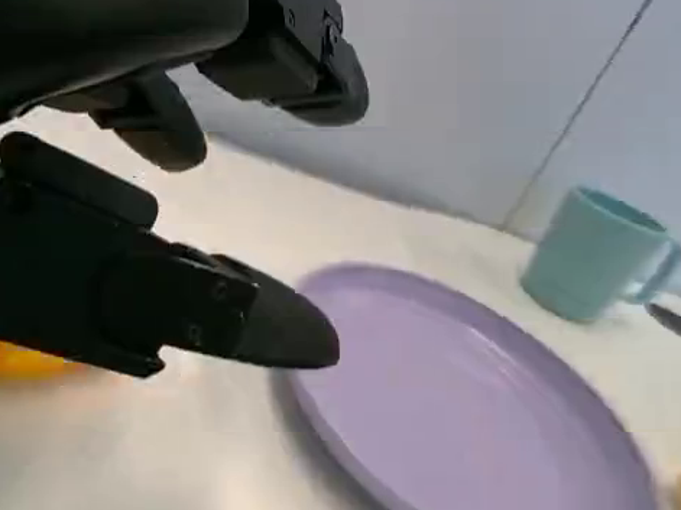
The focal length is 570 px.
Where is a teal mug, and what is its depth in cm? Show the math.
Position in the image: (596, 253)
Endpoints: (570, 320), (634, 208)
Span in pixels = √((634 - 570)² + (320 - 208)²) = 129 px
True span ≈ 10.1 cm
Depth = focal length × true span / span in pixels = 570 × 10.1 / 129 = 44.6 cm
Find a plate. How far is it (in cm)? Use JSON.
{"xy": [466, 411], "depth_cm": 29.9}
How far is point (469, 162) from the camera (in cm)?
54.5
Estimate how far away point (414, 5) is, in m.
0.489
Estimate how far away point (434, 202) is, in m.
0.566
